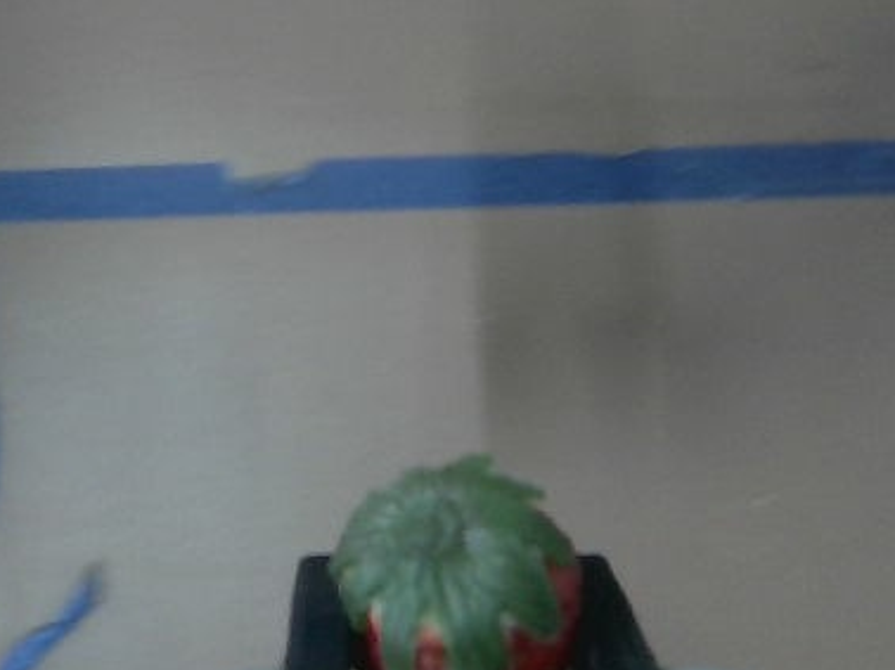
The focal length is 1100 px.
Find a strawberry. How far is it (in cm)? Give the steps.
Location: (458, 597)
Edge pixels: (352, 638), (580, 564)
Span in the image = √((580 - 352)² + (638 - 564)²) = 240 px
True span ≈ 2.9 cm
Distance = focal length · true span / span in the image = 1100 · 2.9 / 240 = 13.3 cm
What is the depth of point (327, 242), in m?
0.205
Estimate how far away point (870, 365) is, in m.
0.200
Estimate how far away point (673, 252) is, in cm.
20.1
